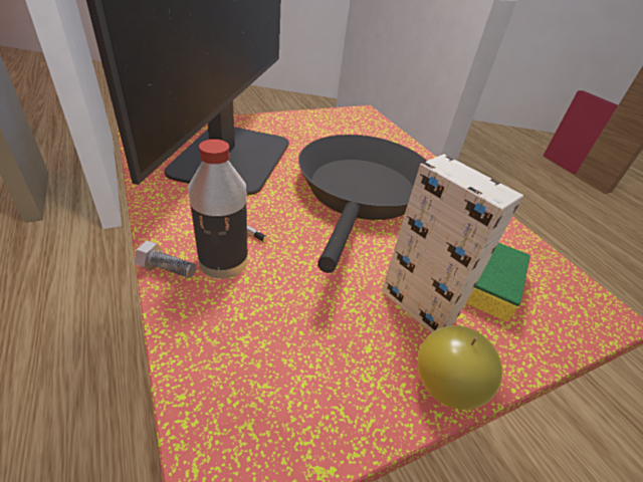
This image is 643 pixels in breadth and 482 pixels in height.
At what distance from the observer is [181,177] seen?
0.626 meters

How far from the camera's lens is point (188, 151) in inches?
27.29

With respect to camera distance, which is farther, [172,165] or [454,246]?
[172,165]

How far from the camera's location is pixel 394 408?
37.5cm

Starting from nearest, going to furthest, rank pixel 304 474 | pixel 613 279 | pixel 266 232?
pixel 304 474
pixel 266 232
pixel 613 279

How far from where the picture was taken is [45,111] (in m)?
2.333

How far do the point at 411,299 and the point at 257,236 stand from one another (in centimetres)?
22.8

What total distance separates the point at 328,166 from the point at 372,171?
84mm

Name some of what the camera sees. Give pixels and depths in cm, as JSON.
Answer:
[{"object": "monitor", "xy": [187, 80], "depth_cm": 48.5}, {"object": "pan", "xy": [359, 181], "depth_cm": 68.8}, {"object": "box", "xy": [446, 240], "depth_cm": 38.3}, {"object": "bolt", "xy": [163, 261], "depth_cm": 46.2}]

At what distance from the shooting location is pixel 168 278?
1.544 ft

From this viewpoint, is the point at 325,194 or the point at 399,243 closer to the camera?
the point at 399,243

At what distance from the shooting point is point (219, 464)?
1.054ft

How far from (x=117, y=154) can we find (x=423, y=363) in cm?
215.0

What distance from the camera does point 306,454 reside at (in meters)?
0.334

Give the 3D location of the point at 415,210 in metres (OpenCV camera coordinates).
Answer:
(0.099, -0.032, 0.399)

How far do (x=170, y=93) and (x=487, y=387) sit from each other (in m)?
0.463

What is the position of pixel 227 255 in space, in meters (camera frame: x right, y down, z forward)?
(-0.113, 0.018, 0.457)

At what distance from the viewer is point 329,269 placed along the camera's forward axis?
0.427 metres
